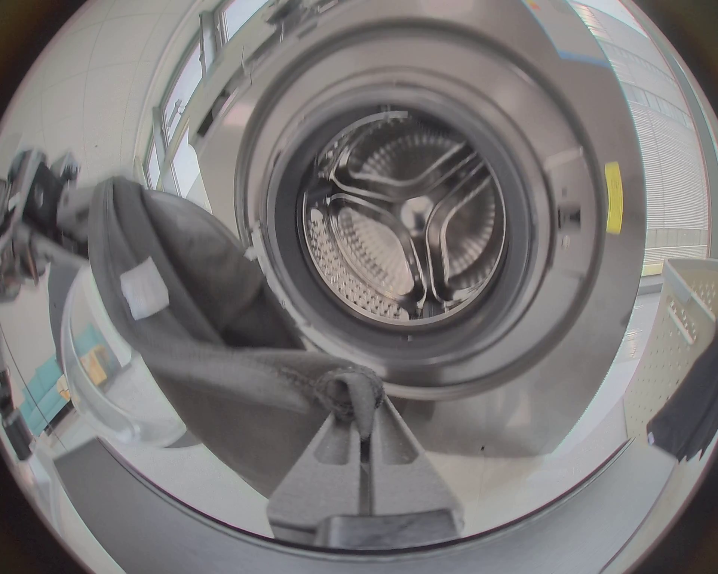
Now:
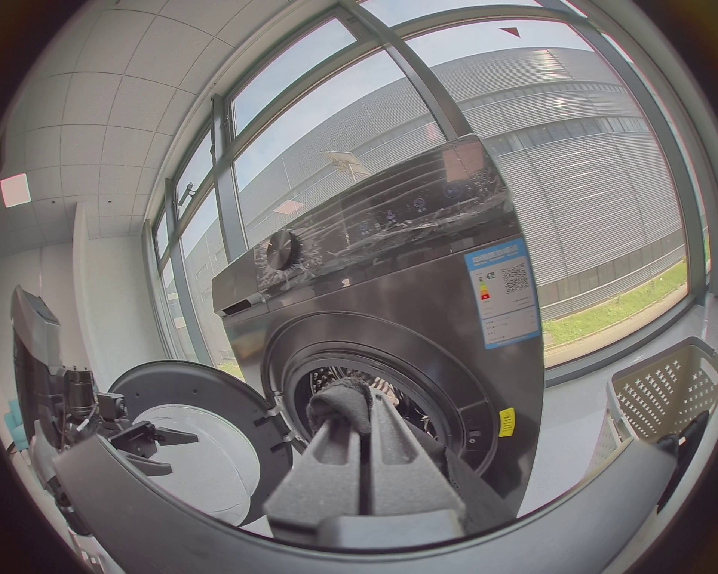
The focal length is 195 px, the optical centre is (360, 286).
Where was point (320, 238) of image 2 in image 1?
out of view
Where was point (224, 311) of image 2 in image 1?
[201, 134]
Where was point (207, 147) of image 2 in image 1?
[196, 57]
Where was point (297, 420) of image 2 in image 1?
[282, 263]
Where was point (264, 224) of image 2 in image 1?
hidden
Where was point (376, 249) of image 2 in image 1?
out of view
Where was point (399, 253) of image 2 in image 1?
out of view
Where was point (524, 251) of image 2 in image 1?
out of view
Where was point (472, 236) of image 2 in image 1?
out of view
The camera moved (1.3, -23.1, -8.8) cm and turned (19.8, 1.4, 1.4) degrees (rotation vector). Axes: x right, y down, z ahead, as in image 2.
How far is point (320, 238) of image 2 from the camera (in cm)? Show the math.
Same point in image 1: out of view, so can't triangulate
Depth by eye ≈ 25.2 cm
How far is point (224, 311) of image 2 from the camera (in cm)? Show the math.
Same point in image 1: (201, 134)
Lens distortion: too large to triangulate
Depth by eye ≈ 38.8 cm
